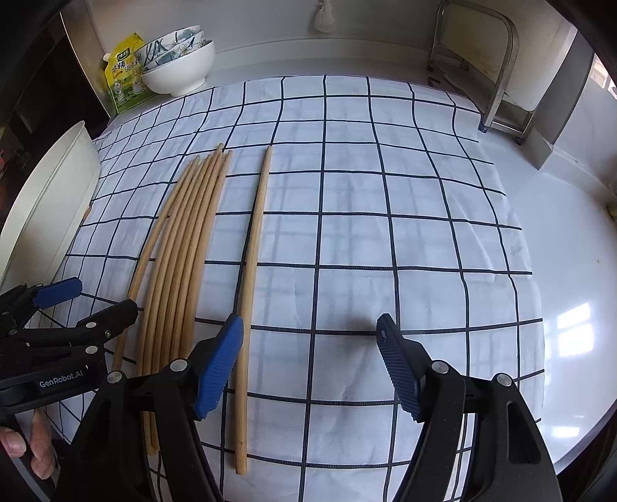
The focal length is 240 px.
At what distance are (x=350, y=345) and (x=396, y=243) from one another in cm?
6.9

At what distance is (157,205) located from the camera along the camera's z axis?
0.171 m

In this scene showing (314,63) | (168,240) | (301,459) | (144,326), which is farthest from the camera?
(314,63)

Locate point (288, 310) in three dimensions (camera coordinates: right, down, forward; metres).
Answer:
(-0.012, 0.026, 0.131)

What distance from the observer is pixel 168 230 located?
0.507ft

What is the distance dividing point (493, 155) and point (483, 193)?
83 mm

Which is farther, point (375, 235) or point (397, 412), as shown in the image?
point (375, 235)

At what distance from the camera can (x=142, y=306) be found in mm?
135

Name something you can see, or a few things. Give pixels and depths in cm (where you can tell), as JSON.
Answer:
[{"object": "counter", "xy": [559, 308]}, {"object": "checked cloth", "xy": [386, 216], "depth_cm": 15.1}]

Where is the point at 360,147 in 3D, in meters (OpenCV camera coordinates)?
(0.043, -0.098, 0.181)

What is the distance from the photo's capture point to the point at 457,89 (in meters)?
0.218

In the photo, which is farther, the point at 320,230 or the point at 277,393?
the point at 320,230

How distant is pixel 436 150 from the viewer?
17.7 centimetres

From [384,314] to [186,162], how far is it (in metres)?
0.214

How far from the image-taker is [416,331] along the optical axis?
0.391ft

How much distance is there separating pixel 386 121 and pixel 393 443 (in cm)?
26.1

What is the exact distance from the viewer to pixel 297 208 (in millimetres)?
159

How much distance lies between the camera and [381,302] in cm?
12.8
